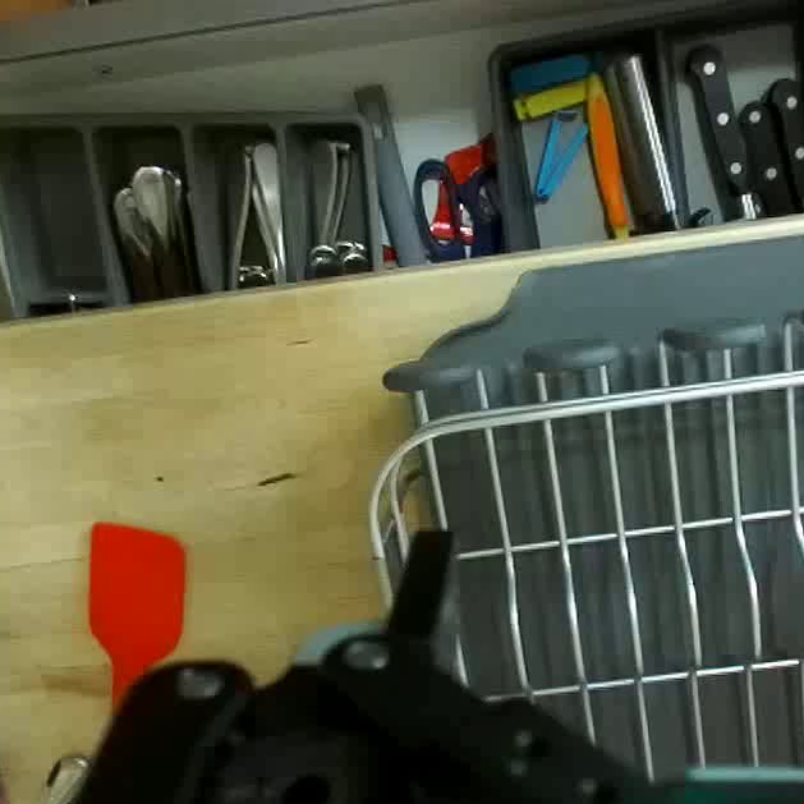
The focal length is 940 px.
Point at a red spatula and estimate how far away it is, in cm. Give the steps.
Location: (138, 557)
Edges: (88, 614), (182, 616)
Span in the image = sqrt((182 - 88)^2 + (616 - 614)^2) = 94 px
Actual span: about 5.6 cm
Distance from the camera = focal length * actual span / span in the image = 940 * 5.6 / 94 = 56.0 cm
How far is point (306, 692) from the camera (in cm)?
11.5
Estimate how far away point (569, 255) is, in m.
0.491
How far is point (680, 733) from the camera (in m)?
0.545
